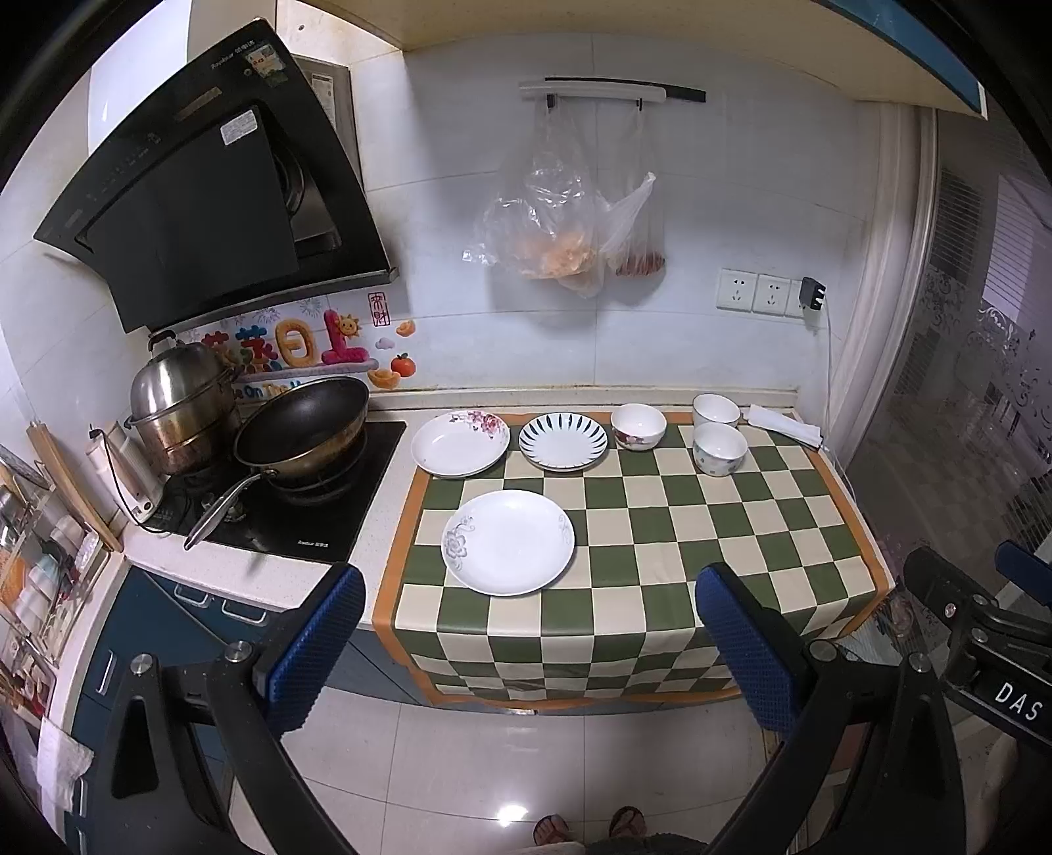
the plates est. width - 0.209 m
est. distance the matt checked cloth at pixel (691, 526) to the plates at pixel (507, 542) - 0.308 m
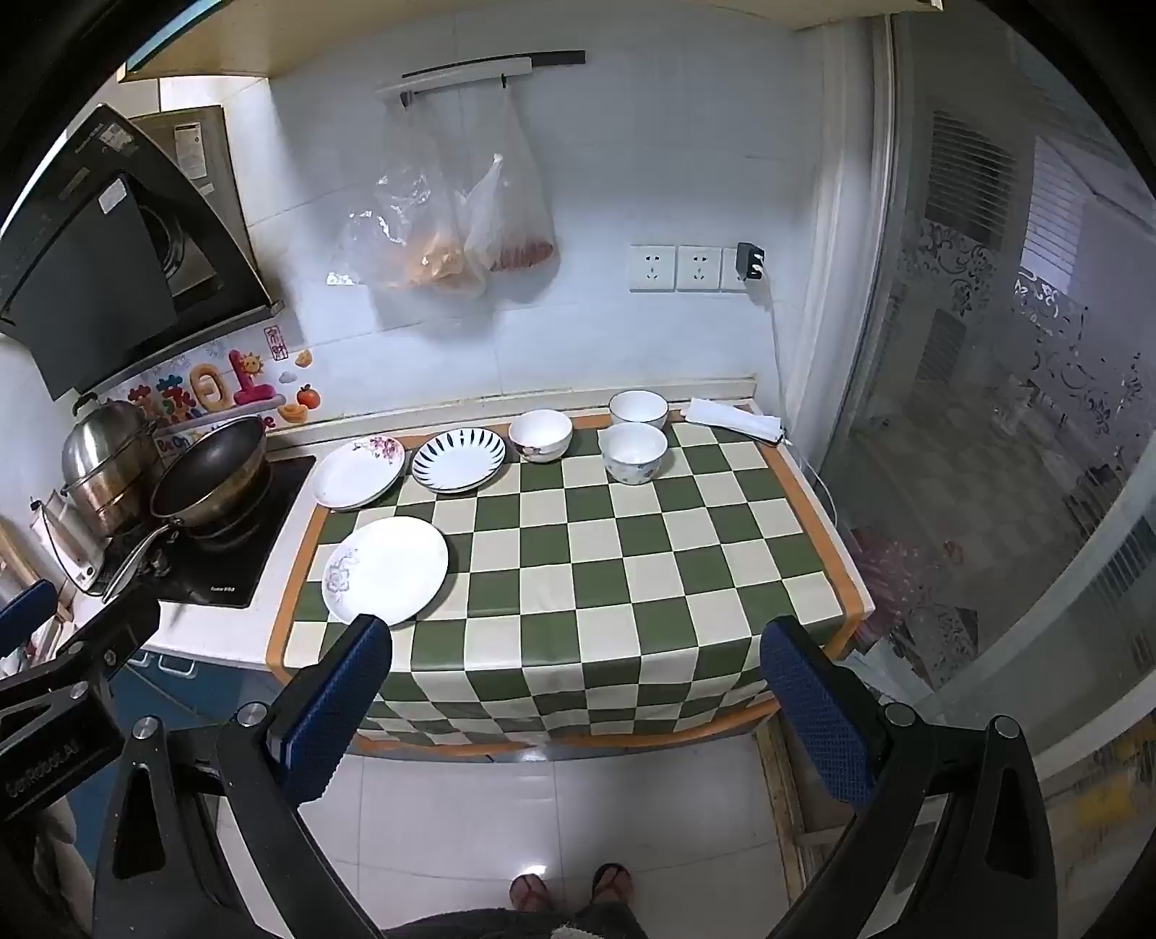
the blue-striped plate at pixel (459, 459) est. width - 0.177 m
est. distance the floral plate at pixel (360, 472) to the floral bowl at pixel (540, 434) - 0.370 m
